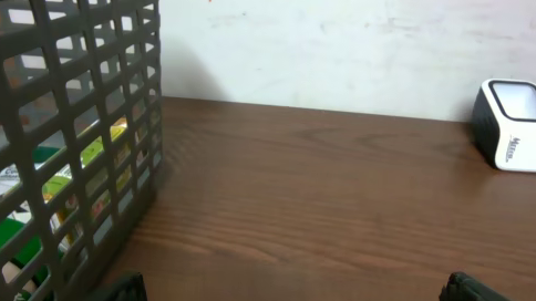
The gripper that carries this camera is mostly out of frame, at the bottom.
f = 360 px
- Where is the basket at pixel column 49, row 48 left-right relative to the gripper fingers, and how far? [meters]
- left 0.121 m
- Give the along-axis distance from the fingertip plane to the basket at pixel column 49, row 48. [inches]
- about 4.6 in
